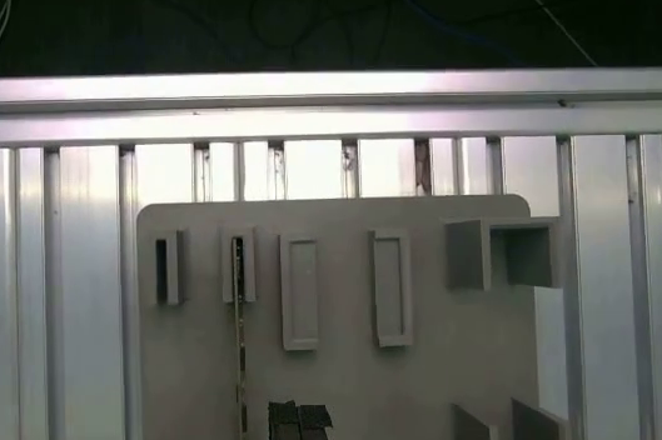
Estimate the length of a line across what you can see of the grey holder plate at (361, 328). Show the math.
Physical size ≈ 20.6 cm
Opposite edges: (142, 356), (535, 344)
Size in pixels = sqrt((535 - 142)^2 + (356 - 344)^2) = 393 px
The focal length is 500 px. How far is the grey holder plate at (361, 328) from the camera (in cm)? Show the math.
Distance from the camera = focal length * physical size / size in pixels = 500 * 20.6 / 393 = 26.2 cm
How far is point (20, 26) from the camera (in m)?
1.095
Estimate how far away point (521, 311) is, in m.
0.261
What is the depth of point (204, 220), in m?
0.256
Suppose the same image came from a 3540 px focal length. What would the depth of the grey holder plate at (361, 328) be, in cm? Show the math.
Distance from the camera = focal length * physical size / size in pixels = 3540 * 20.6 / 393 = 185.6 cm
